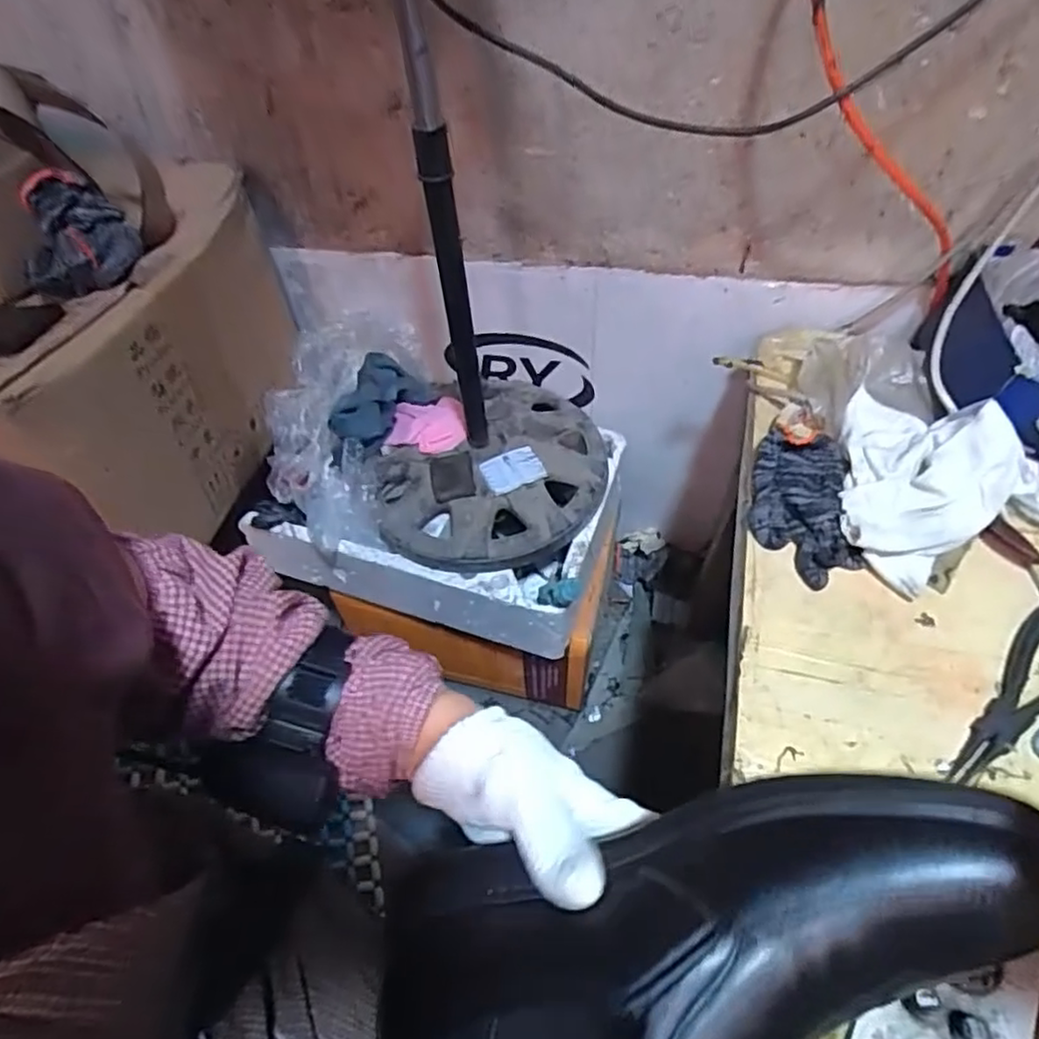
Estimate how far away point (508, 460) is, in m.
0.79
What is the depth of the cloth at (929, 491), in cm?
56.1
